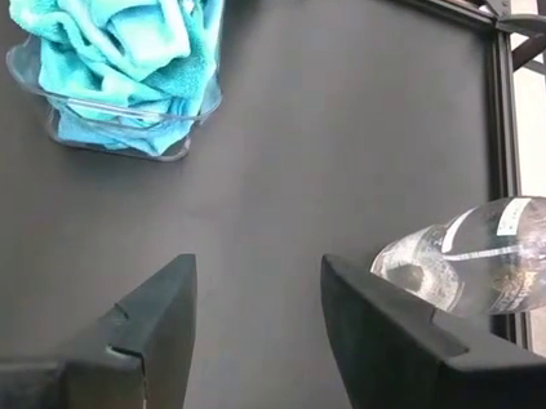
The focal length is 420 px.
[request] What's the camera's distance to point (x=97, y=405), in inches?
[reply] 1.6 inches
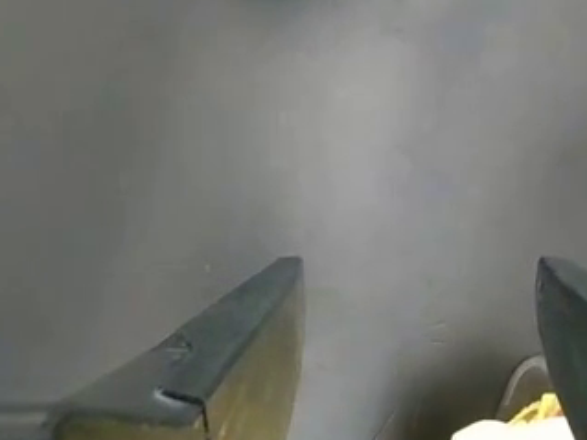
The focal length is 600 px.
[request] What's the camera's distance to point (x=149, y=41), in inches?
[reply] 15.6 inches
